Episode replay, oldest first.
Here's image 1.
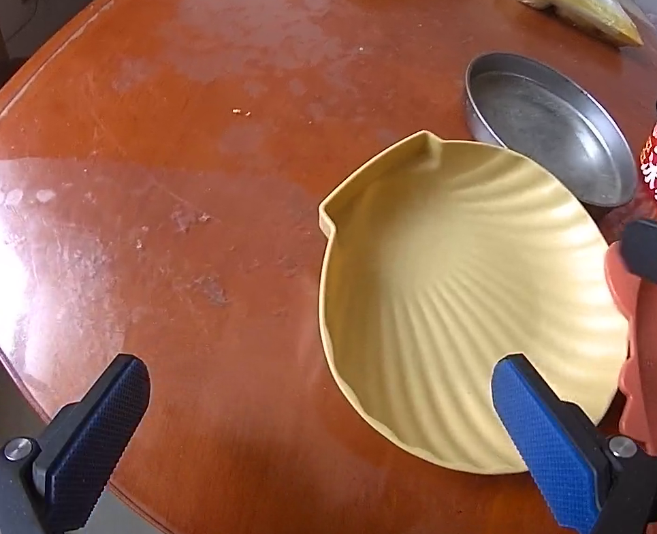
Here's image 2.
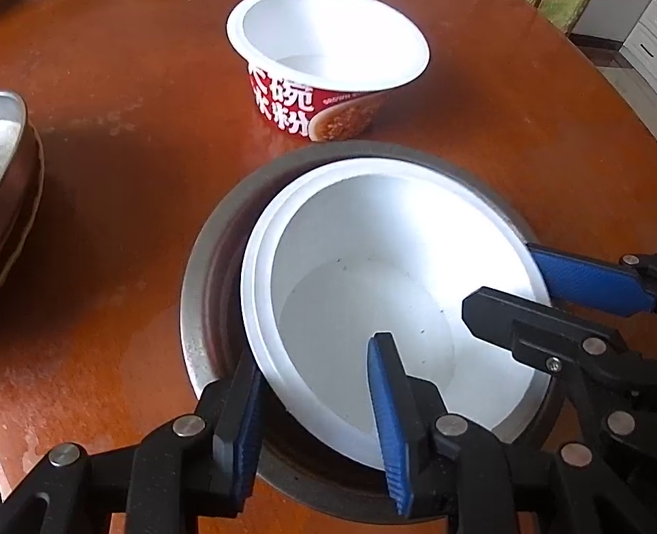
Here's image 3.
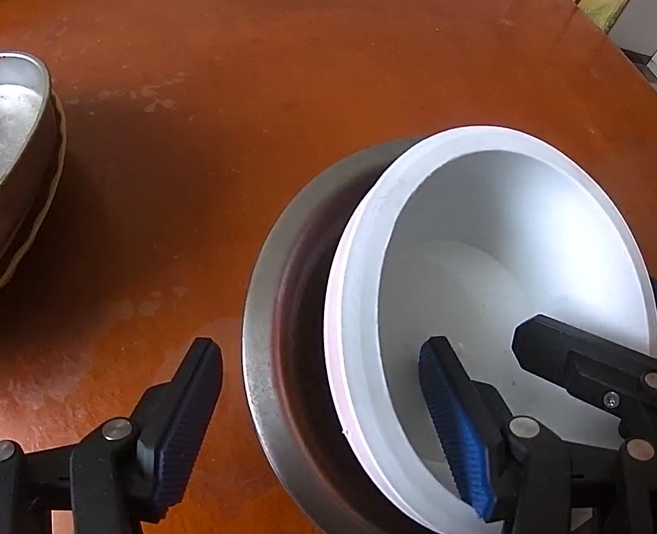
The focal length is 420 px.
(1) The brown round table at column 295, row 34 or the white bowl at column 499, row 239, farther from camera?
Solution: the brown round table
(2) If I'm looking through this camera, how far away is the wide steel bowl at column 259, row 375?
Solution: about 3.8 inches
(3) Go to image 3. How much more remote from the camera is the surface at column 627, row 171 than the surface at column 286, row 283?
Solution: about 5.1 inches
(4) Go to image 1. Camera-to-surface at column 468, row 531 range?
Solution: about 5.2 inches
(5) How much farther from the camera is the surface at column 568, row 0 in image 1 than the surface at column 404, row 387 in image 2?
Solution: 9.9 inches
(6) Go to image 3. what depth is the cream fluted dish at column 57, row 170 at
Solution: about 5.0 inches
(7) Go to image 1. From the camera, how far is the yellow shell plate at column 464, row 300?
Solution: about 6.7 inches
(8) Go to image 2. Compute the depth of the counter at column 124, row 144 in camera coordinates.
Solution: about 8.0 inches
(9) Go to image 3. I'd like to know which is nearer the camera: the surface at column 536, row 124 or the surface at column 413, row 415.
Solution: the surface at column 413, row 415
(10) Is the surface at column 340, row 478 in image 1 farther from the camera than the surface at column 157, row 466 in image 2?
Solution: yep
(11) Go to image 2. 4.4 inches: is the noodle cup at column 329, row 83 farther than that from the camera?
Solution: yep
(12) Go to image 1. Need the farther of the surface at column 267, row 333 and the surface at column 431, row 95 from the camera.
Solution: the surface at column 431, row 95
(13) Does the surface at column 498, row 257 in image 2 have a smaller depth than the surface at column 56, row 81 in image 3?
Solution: yep
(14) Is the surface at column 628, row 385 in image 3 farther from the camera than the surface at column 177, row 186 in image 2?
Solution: nope
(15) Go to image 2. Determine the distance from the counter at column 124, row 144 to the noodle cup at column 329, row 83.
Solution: about 4.6 inches
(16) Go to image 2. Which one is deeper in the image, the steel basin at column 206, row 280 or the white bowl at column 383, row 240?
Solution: the white bowl
